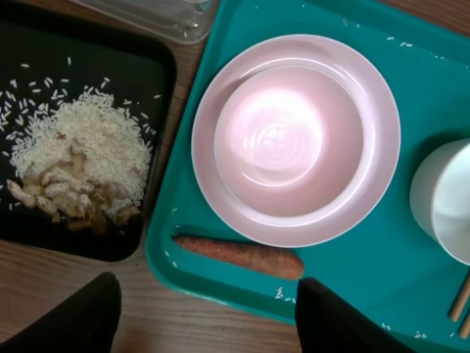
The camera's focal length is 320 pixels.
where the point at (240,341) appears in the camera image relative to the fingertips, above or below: below
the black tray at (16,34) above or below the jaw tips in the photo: above
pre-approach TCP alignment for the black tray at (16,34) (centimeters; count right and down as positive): (-16.6, -6.3)
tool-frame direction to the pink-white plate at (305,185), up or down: down
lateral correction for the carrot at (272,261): right
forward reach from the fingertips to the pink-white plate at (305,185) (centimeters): 19.1
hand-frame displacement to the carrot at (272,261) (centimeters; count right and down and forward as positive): (5.8, 12.6, 15.8)
